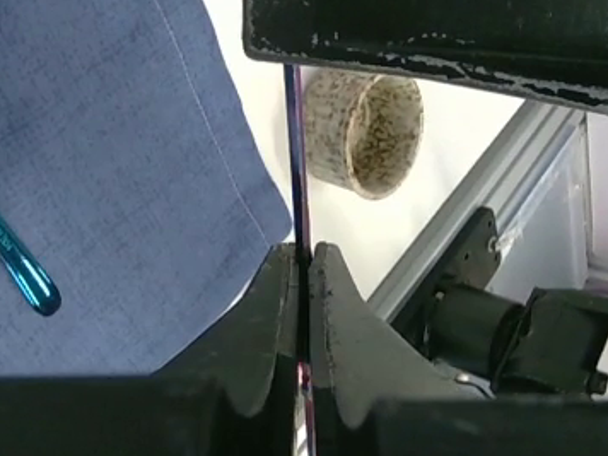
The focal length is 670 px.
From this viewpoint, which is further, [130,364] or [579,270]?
[579,270]

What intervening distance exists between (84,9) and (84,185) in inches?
2.70

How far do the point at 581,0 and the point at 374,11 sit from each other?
2.9cm

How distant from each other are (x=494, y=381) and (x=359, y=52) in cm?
39.0

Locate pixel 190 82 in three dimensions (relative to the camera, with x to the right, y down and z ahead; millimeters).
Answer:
(-50, -64, 291)

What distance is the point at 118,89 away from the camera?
264mm

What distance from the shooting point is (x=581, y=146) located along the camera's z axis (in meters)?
0.707

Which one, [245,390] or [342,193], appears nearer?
[245,390]

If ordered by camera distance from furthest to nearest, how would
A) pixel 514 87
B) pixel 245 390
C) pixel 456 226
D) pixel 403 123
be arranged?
pixel 456 226
pixel 403 123
pixel 514 87
pixel 245 390

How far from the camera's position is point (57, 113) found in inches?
9.74

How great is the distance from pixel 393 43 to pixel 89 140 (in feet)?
0.623

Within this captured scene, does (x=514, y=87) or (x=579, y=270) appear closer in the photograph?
(x=514, y=87)

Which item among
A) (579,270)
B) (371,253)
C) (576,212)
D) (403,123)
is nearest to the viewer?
(403,123)

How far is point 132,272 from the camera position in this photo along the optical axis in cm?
29.6

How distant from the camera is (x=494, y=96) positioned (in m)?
0.531

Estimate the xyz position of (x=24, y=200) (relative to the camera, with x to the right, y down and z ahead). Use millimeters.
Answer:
(-104, -10, 247)

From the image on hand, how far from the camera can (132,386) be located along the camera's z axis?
3.5 centimetres

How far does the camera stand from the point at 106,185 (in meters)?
0.274

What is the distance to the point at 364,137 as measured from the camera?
39.6 centimetres

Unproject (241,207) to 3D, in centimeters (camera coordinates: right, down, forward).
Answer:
(-3.2, -1.1, 33.9)

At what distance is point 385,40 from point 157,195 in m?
0.209

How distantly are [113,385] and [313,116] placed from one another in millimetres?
321

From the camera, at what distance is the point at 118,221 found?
284 mm
